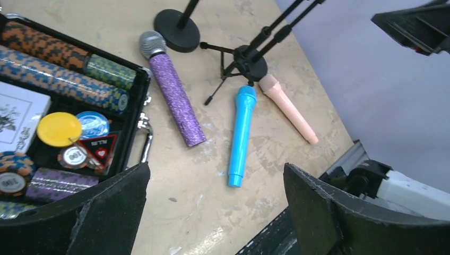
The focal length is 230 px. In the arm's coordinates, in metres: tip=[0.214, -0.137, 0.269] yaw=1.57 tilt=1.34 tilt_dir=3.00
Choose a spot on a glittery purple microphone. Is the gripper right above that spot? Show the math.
Glittery purple microphone: at (152, 42)
Spot straight below the gripper: (130, 209)
Error right in the image ≈ -0.024 m (measured in the arm's xy plane; from this camera angle, the point appears right of the landing spot)
Error up in the image ≈ 0.289 m
Image right, in the arm's axes = (cos(yaw), sin(yaw)) = (cos(1.57), sin(1.57)) = (0.001, 1.000)
Image up, in the arm's axes = (-sin(yaw), cos(yaw)) = (-1.000, 0.001)
Move = error right × image right + error up × image up = -0.024 × (0.001, 1.000) + 0.289 × (-1.000, 0.001) = (-0.289, -0.024) m
Target = tip + move = (0.214, -0.137) + (-0.289, -0.024) = (-0.075, -0.161) m
Length of the move = √((-0.289)² + (-0.024)²) = 0.290 m
Lined up (within 0.02 m)? 0.290 ≥ 0.02, so no
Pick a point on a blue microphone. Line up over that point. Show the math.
Blue microphone: at (245, 96)
Spot straight below the gripper: (130, 209)
Error right in the image ≈ 0.195 m
Error up in the image ≈ 0.251 m
Image right, in the arm's axes = (cos(yaw), sin(yaw)) = (cos(1.57), sin(1.57)) = (0.001, 1.000)
Image up, in the arm's axes = (-sin(yaw), cos(yaw)) = (-1.000, 0.001)
Move = error right × image right + error up × image up = 0.195 × (0.001, 1.000) + 0.251 × (-1.000, 0.001) = (-0.251, 0.195) m
Target = tip + move = (0.214, -0.137) + (-0.251, 0.195) = (-0.037, 0.058) m
Length of the move = √((-0.251)² + 0.195²) = 0.318 m
Lined up before the move (within 0.02 m)? 0.318 ≥ 0.02, so no
